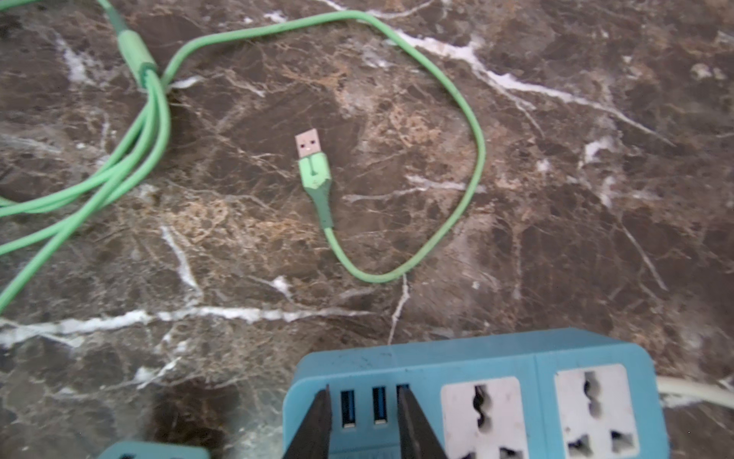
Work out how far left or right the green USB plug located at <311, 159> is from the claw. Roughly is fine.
3 centimeters left
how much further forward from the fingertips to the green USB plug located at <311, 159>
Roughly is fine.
about 7 centimeters
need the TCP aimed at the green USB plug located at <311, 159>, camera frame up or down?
up
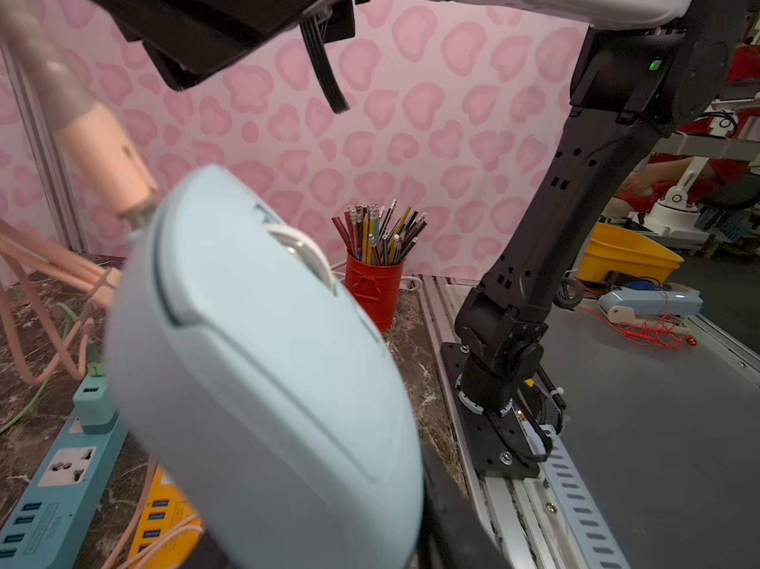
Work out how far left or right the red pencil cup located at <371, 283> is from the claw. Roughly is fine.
4 centimeters right
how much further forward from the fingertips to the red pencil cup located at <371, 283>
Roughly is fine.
about 39 centimeters
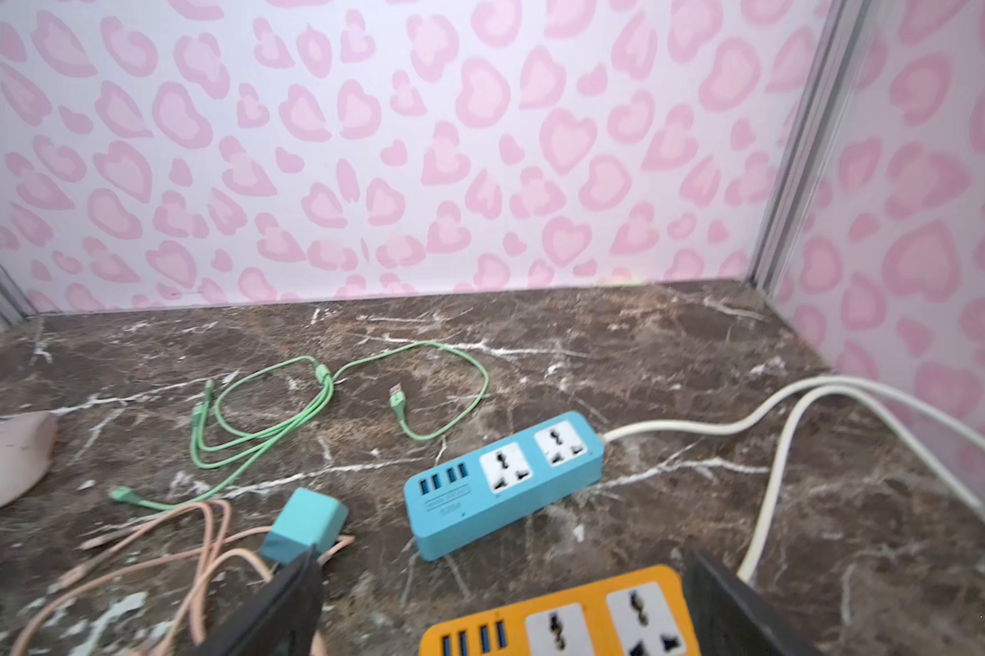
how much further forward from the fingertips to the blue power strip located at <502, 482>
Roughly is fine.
about 15 centimeters
